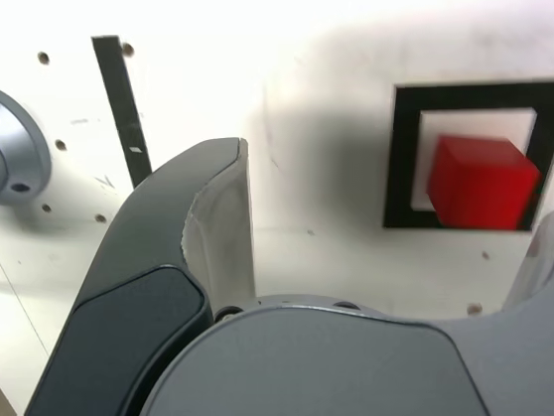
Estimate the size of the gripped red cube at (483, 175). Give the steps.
True size ≈ 5.4 cm
Endpoints: (480, 229), (486, 138)
Apparent size = √((486 − 480)² + (229 − 138)²) = 91 px
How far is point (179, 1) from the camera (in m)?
0.231
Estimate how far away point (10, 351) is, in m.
0.469
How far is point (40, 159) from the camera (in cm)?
30.0
